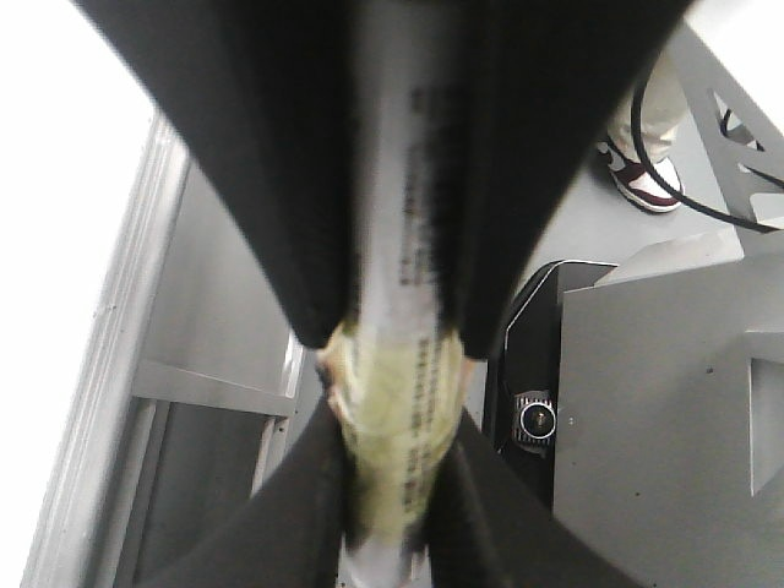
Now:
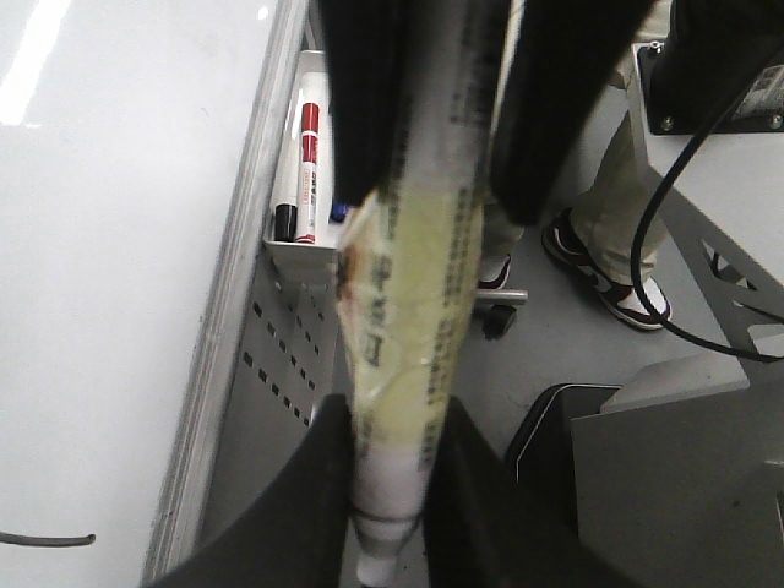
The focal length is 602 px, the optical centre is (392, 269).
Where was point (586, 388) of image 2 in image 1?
[583, 264]
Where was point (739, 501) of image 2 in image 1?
[714, 368]
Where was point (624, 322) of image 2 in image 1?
[633, 203]
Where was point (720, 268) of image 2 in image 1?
[731, 128]
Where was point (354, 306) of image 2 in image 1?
moved
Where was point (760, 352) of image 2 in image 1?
[758, 221]
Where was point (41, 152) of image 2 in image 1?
out of view
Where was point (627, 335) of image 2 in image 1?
[634, 215]
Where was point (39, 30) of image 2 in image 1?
out of view
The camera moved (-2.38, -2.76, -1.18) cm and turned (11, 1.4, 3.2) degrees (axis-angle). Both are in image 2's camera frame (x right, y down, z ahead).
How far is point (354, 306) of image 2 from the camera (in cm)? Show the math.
In image 1: it moved, so can't triangulate
Estimated depth ≈ 9.5 cm
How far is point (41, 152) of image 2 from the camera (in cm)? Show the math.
In image 1: out of view, so can't triangulate
Estimated depth ≈ 23.6 cm
